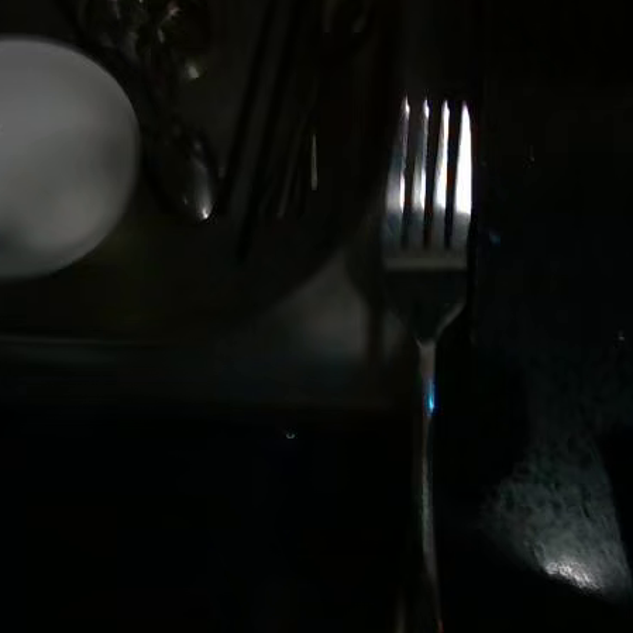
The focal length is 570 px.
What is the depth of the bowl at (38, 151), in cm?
35.4
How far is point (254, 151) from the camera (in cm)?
38.7
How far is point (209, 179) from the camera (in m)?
0.383
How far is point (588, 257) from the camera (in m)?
0.236
